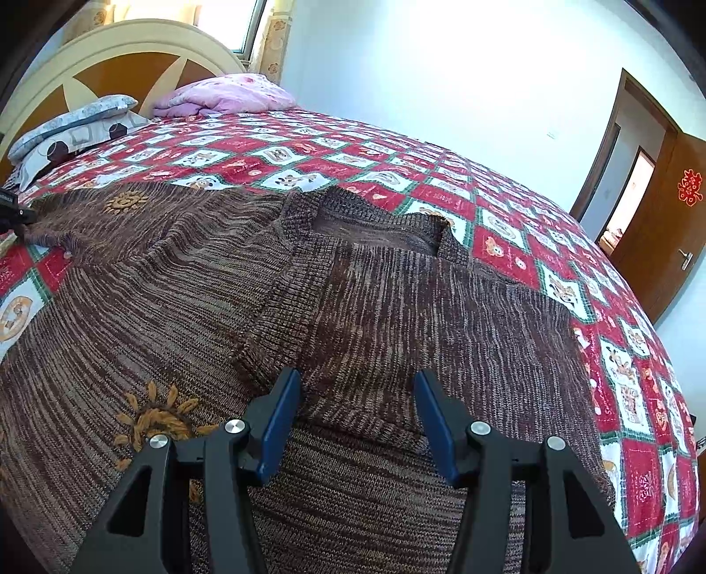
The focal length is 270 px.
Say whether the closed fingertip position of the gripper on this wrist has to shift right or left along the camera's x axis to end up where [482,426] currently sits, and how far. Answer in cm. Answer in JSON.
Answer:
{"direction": "right", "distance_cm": 3.8}

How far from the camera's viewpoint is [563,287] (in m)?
0.279

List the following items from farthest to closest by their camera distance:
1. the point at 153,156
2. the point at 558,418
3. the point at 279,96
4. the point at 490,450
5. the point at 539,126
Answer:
the point at 539,126 → the point at 279,96 → the point at 153,156 → the point at 558,418 → the point at 490,450

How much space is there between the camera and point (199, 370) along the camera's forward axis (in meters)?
0.108

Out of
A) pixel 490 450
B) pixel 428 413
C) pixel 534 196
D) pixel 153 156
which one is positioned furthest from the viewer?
pixel 534 196

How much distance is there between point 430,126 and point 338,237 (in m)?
1.957

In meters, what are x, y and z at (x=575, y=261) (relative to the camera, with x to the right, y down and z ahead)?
(0.402, -0.076, 0.371)

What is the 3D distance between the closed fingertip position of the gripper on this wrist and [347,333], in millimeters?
23

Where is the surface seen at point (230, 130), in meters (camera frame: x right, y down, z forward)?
(-0.312, -0.433, 0.524)

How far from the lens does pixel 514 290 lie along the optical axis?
20.0cm

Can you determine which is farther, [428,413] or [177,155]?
[177,155]

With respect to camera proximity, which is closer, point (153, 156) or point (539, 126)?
point (153, 156)

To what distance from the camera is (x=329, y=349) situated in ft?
0.431

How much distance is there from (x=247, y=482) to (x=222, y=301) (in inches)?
4.26

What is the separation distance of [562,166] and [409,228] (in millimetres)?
2179

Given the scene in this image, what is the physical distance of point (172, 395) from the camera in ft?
0.309

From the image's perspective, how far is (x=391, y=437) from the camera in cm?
10.4

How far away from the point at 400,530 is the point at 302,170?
16.04 inches

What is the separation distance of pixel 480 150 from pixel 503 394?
2.071 metres

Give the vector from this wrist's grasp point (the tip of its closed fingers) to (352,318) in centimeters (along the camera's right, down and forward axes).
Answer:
(-0.3, -2.8, 2.0)

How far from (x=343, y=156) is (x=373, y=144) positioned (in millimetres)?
202

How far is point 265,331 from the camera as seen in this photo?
0.429 ft

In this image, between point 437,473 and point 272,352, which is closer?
point 437,473

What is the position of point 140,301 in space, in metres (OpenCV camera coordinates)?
(-0.132, -0.001, 0.128)

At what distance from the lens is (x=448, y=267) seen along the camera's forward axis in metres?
0.193

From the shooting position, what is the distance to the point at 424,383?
101 mm

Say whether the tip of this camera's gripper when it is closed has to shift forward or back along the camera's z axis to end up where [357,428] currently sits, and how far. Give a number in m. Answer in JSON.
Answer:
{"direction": "back", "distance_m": 0.026}
